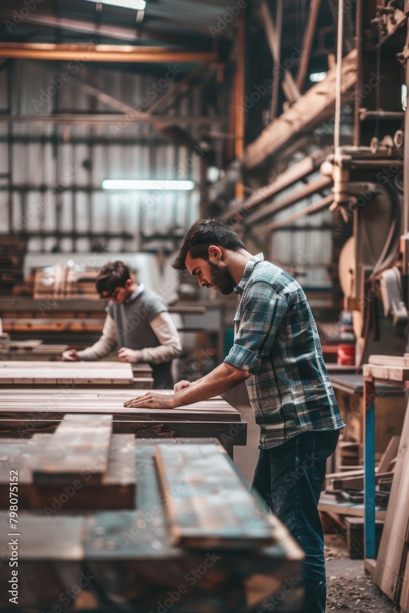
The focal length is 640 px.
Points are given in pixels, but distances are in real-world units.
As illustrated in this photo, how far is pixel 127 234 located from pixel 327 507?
10416 millimetres

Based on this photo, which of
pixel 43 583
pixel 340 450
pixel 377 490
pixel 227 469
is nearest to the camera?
pixel 43 583

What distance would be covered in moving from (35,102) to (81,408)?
12.9m

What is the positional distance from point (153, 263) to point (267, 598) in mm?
10132

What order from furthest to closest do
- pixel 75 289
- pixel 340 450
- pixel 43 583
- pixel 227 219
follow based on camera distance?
pixel 227 219 → pixel 75 289 → pixel 340 450 → pixel 43 583

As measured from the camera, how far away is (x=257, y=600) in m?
1.08

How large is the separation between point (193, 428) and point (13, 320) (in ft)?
19.0

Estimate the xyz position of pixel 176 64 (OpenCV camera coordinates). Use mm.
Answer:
(-580, -5100, 13430)

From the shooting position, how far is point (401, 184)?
4871mm

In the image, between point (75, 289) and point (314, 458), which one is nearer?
point (314, 458)

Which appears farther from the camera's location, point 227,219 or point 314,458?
point 227,219

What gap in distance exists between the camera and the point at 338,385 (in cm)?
462

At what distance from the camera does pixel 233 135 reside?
34.9ft

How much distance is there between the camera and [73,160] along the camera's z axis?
45.6ft

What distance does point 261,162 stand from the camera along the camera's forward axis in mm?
8984

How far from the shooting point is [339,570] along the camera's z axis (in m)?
3.68

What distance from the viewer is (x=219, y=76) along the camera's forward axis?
11.9 metres

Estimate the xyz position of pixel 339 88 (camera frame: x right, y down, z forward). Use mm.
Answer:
(1054, -1704, 4992)

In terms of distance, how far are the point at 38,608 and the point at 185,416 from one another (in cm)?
116

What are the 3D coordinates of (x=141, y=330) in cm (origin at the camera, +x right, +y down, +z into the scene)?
(-47, 18, 474)

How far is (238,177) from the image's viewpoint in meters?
9.70

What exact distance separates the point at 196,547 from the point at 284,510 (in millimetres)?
1402

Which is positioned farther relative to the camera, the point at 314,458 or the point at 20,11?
the point at 20,11
